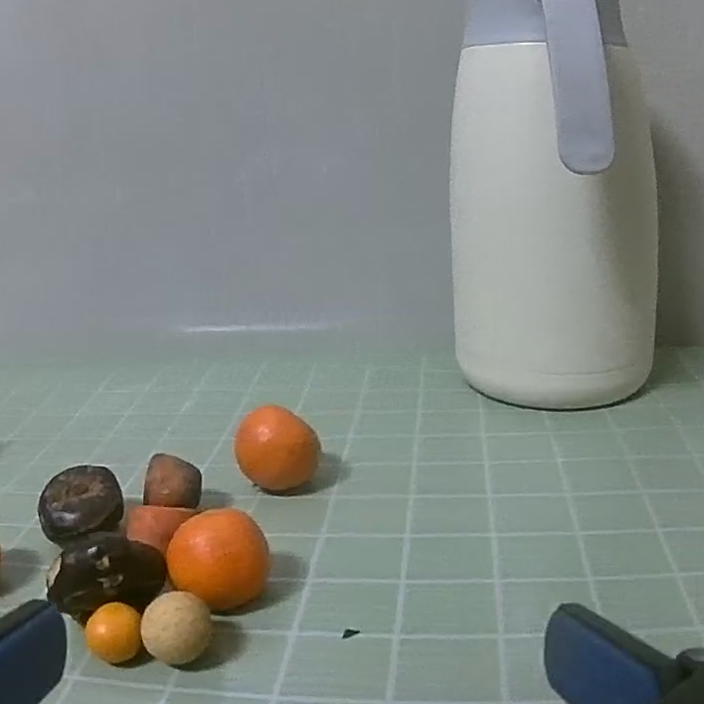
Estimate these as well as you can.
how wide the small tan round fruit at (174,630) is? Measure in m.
I'd put it at 0.024m.
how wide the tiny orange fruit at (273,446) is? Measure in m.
I'd put it at 0.042m.
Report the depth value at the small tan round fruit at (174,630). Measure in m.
It's roughly 0.236m from the lens.
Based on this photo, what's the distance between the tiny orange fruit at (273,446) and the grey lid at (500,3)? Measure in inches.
Estimated: 10.5in.
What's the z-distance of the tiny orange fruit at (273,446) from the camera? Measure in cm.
Approximately 33.8cm.
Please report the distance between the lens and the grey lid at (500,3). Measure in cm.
Looks like 34.2cm.
